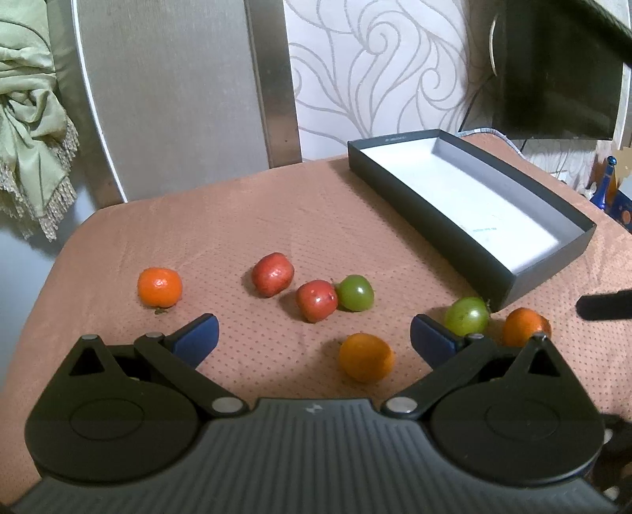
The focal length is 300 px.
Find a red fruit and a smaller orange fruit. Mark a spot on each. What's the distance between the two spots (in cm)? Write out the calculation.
Red fruit: pixel (316, 299), depth ≈ 20.5 cm
Smaller orange fruit: pixel (523, 322), depth ≈ 15.5 cm
Offset across the image ≈ 13.7 cm
Depth offset = 20.5 − 15.5 = 5.0 cm
Straight-line distance = √(offset across the image² + depth offset²) = √(13.7² + 5.0²) = 14.6 cm
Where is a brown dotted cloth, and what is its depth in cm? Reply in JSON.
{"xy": [315, 213], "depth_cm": 33.6}
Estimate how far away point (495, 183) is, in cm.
35.5
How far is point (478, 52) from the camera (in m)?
0.50
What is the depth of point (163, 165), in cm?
44.4
